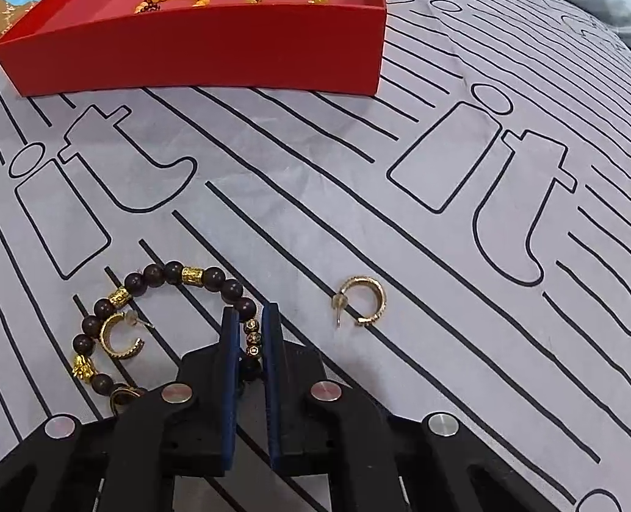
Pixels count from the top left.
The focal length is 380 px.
[request] Give an estimate of the distance between the red tray @ (202, 55) and point (58, 111). (Unit: inches) Format: JSON
[reply] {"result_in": 4.1}
[request] So how far away from us is the striped bedsheet @ (311, 195) in this picture? (Unit: inches) Format: JSON
[reply] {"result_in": 6.0}
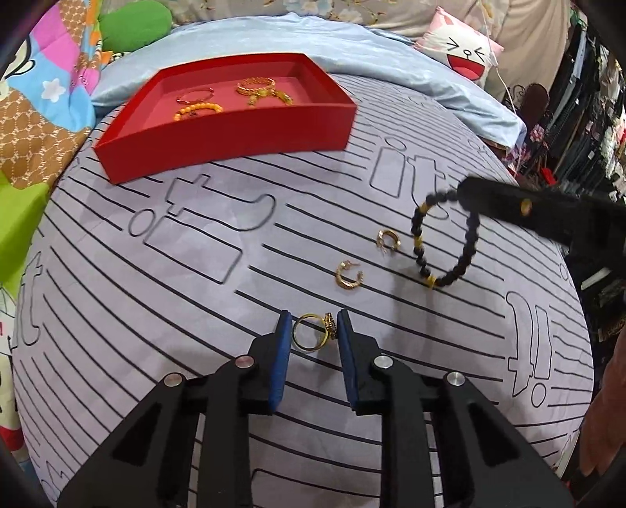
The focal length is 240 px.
[request] Give an estimate of the distance between the striped sheet @ (157, 297) and point (420, 121). (Unit: inches) Format: JSON
[reply] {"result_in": 15.1}
[request] So how far away from us is point (420, 121) in this picture? (Unit: inches) Format: JSON
[reply] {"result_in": 11.6}
